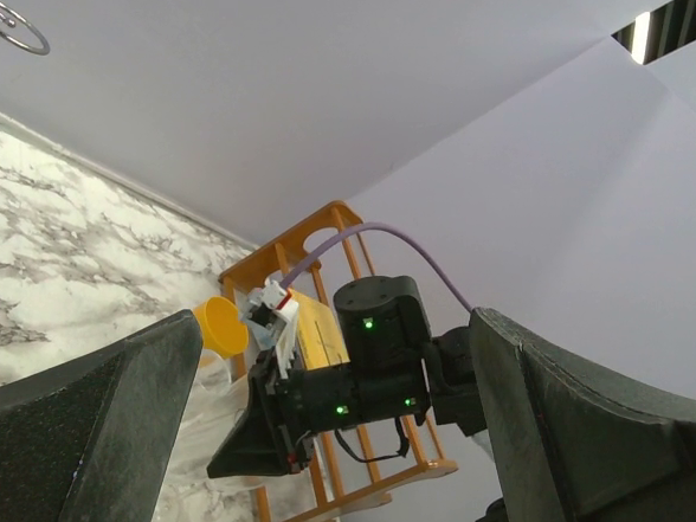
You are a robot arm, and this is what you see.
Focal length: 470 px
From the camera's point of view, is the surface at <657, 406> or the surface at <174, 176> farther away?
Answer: surface at <174, 176>
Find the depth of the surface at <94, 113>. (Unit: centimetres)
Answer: 74.4
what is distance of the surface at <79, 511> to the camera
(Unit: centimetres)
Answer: 8.5
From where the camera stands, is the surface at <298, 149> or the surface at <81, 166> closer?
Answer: surface at <81, 166>
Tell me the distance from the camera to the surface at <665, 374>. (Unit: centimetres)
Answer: 73.4
